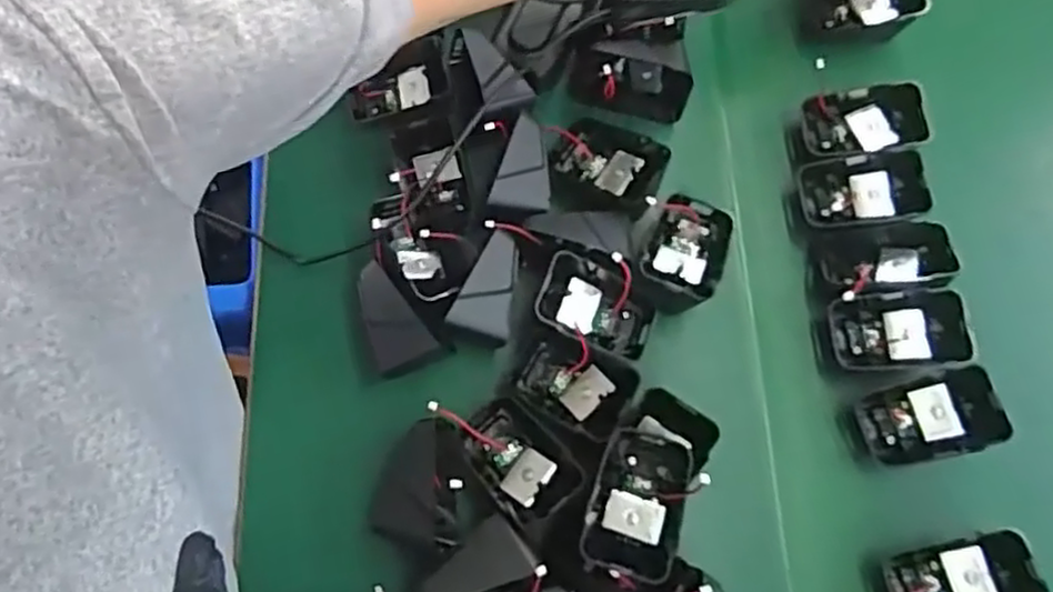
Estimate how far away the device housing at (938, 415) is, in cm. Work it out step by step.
Edges: (851, 443), (1000, 400)
Physical size ≈ 8.6 cm
Size in the image = √((1000 − 851)² + (443 − 400)²) = 155 px
Focal length ≈ 770 px
Depth = focal length × physical size ÷ size in the image = 770 × 8.6 ÷ 155 = 42.7 cm
